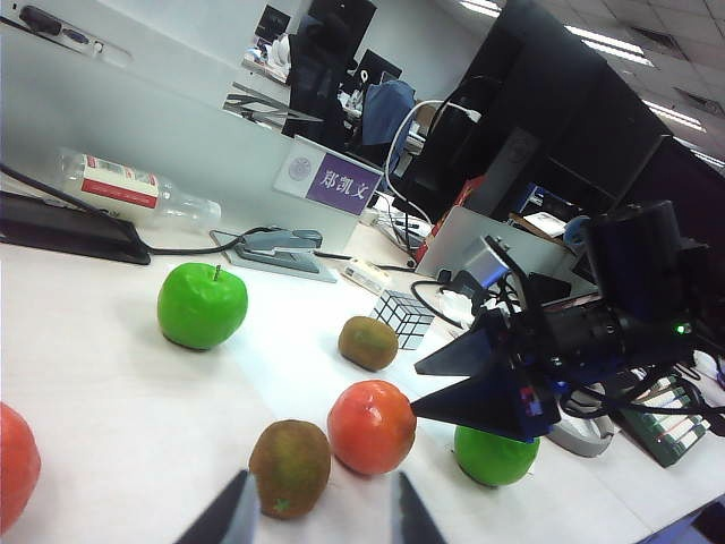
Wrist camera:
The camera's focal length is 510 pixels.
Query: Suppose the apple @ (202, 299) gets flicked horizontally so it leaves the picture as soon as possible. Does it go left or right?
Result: left
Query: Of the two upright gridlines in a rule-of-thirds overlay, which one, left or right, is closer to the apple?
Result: left
